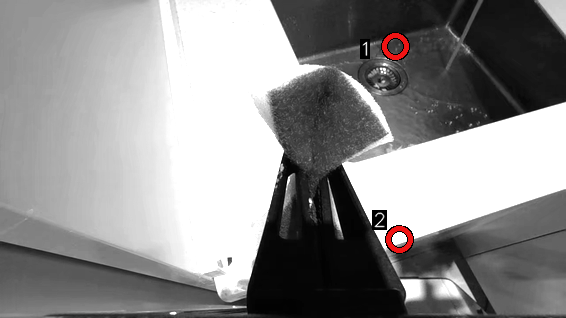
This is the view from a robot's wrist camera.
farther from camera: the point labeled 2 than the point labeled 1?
no
